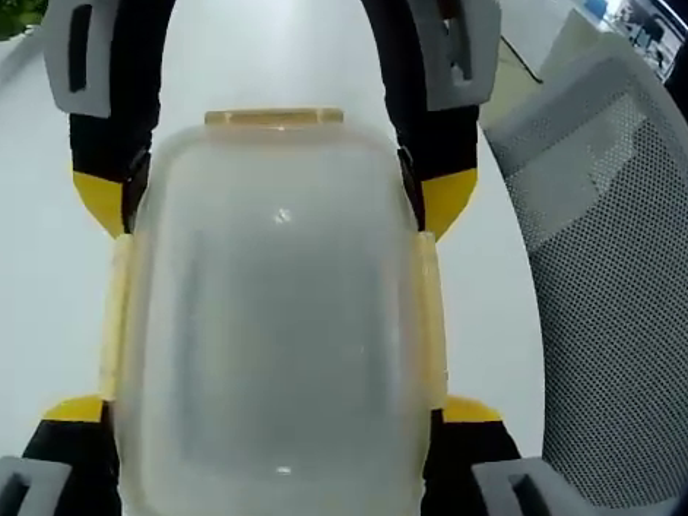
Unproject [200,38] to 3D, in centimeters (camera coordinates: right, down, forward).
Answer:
(-14.9, -25.2, 25.8)

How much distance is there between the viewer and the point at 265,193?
0.157 m

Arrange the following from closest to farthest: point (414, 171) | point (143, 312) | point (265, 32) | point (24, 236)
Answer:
point (414, 171)
point (143, 312)
point (24, 236)
point (265, 32)

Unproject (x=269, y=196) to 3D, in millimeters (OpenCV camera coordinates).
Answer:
(-39, -32, 157)

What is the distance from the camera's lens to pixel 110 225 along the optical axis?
9.2 centimetres

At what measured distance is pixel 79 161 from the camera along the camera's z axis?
0.071m

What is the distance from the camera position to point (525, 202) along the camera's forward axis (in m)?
0.238

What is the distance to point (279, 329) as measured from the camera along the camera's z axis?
13.9cm

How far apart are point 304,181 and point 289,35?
230mm

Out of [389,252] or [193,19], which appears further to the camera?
[193,19]

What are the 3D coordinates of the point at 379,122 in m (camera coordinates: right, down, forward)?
(0.032, -0.110, 0.235)

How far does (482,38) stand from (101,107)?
4.22 inches

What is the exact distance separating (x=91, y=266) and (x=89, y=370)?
7.3 cm

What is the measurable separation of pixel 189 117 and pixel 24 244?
0.186m

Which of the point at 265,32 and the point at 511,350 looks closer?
the point at 511,350

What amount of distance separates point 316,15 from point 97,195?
0.355 m

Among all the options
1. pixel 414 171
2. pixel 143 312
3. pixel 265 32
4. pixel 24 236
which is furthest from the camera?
pixel 265 32

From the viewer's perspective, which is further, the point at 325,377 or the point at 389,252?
the point at 389,252

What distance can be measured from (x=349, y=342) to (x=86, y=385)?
0.554 ft

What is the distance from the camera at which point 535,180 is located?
22.5 centimetres

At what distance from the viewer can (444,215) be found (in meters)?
0.107

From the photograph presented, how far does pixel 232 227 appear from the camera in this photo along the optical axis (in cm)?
14.8

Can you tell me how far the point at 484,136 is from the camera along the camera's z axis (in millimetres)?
250
